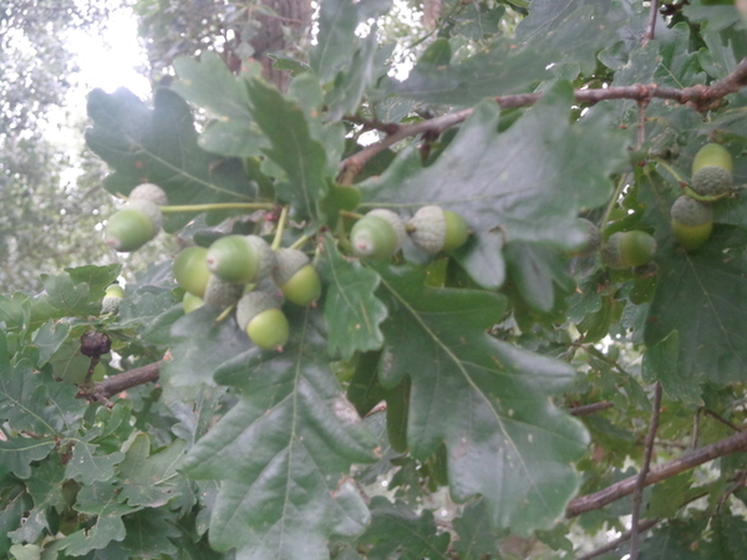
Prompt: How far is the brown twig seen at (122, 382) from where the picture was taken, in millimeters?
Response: I'd estimate 622 mm.

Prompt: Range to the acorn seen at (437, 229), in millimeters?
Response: Close to 349 mm.

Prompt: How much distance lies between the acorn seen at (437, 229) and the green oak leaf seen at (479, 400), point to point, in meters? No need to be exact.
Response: My estimate is 0.06 m.

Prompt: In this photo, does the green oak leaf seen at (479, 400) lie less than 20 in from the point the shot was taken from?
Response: Yes.

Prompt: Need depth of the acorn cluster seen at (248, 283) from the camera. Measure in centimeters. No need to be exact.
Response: It's roughly 35 cm from the lens.

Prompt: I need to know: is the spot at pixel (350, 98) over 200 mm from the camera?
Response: Yes.

